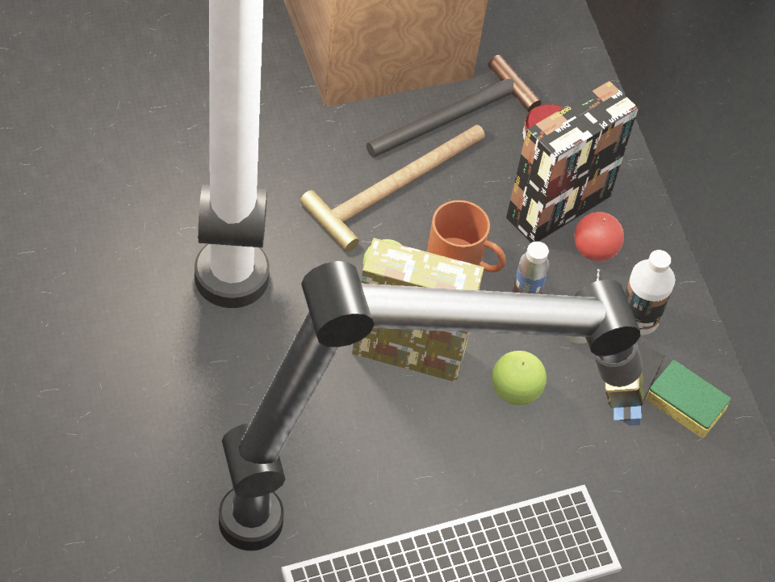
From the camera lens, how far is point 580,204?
259.9 centimetres

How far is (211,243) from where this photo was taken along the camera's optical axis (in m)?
2.37

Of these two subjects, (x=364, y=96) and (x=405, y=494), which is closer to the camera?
(x=405, y=494)

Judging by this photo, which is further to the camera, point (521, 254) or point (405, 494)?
point (521, 254)

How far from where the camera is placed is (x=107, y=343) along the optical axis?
2429 millimetres

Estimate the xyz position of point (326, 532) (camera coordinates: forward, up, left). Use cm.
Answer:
(229.1, -32.2, 8.1)

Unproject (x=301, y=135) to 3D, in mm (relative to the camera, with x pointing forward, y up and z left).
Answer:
(2671, 242, 134)

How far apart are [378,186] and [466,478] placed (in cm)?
49.6

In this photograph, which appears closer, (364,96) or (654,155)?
(364,96)

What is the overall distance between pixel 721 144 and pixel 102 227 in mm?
1861

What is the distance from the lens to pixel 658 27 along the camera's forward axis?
414.3 cm

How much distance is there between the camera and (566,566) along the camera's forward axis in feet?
7.46

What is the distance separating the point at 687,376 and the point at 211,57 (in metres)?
0.84

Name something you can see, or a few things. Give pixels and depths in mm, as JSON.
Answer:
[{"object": "bottle", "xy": [650, 290], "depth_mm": 2426}, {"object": "sponge", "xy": [688, 398], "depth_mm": 2420}]

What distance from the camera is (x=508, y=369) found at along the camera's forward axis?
7.813 ft

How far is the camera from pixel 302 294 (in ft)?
8.21

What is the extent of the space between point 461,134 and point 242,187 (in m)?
0.51

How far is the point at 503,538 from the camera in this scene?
229.3 centimetres
